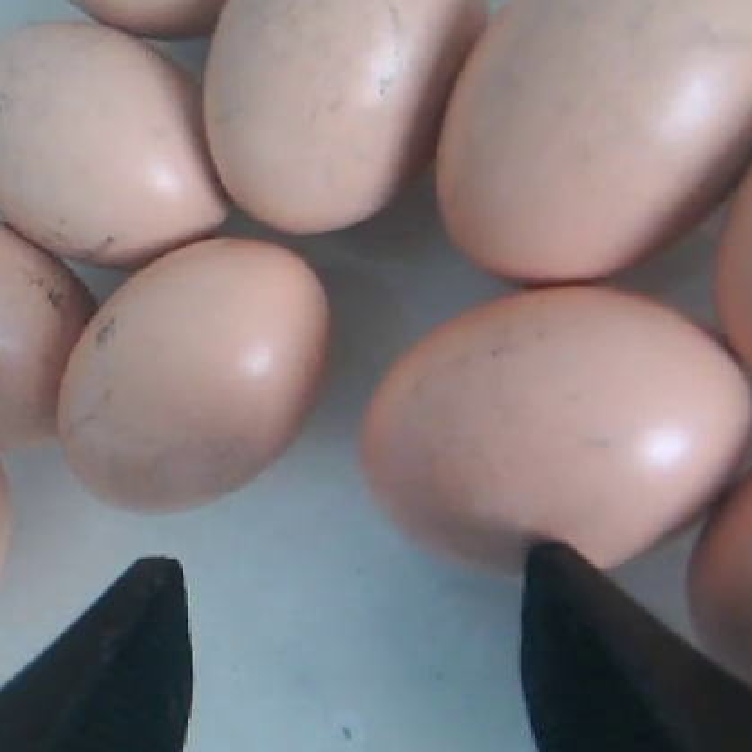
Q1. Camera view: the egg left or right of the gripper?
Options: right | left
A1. right

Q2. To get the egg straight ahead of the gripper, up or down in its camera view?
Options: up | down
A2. up

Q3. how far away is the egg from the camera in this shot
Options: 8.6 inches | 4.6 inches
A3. 4.6 inches

